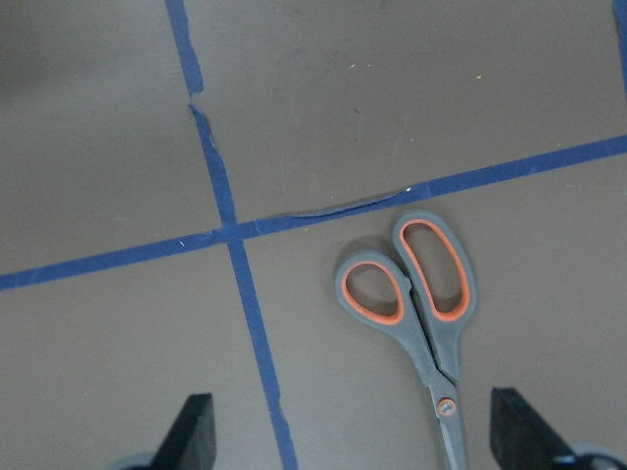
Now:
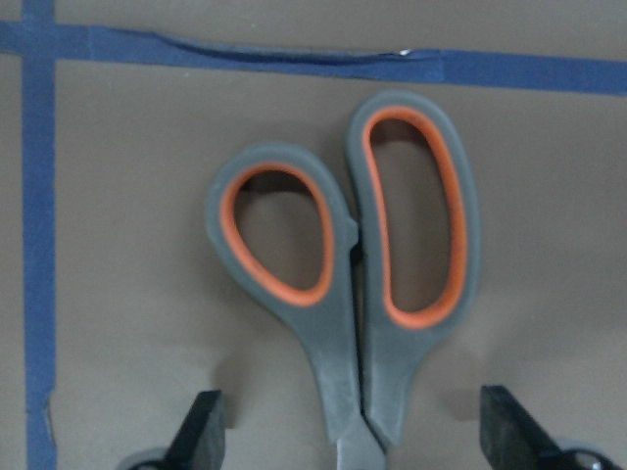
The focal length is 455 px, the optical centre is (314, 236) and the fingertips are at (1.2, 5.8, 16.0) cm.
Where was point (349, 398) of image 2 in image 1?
[428, 362]
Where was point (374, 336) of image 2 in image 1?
[432, 329]
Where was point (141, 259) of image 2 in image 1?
[306, 322]
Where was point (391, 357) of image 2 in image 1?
[443, 338]
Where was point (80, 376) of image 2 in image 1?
[292, 386]
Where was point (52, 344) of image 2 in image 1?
[274, 374]
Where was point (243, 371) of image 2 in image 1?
[370, 362]
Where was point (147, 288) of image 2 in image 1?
[312, 334]
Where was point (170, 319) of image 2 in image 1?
[327, 346]
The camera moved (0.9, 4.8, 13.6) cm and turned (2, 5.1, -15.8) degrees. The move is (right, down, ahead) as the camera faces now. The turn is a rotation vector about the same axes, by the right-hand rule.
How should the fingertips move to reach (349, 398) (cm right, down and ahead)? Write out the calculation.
Same point in image 1: (428, 362)
Lens distortion: small
With the camera's turn undone = (428, 362) rotated by (-2, -5.1, 15.8) degrees = (347, 398)
Shift in x = 347 − 349 = -2 px, too small to triangulate
Depth ≈ 14.2 cm
Right of the camera = (x − centre x) × depth ÷ focal length = (349 − 314) × 14.2 ÷ 455 = 1.1 cm
Down from the camera = (y − centre y) × depth ÷ focal length = (398 − 236) × 14.2 ÷ 455 = 5.1 cm
From the fingertips = (right, down, depth) − fingertips = (1.1, 5.1, 14.2) − (1.2, 5.8, 16.0) = (-0.1, -0.7, -1.8) cm
Between the fingers? yes
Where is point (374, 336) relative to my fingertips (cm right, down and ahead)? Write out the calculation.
Same point in image 1: (432, 329)
Lens distortion: small, but the shift is too small to rely on once the turn is undone
Depth ≈ 14.1 cm
Right of the camera = (x − centre x) × depth ÷ focal length = (374 − 314) × 14.1 ÷ 455 = 1.9 cm
Down from the camera = (y − centre y) × depth ÷ focal length = (336 − 236) × 14.1 ÷ 455 = 3.1 cm
From the fingertips = (right, down, depth) − fingertips = (1.9, 3.1, 14.1) − (1.2, 5.8, 16.0) = (0.7, -2.7, -1.9) cm
Between the fingers? no
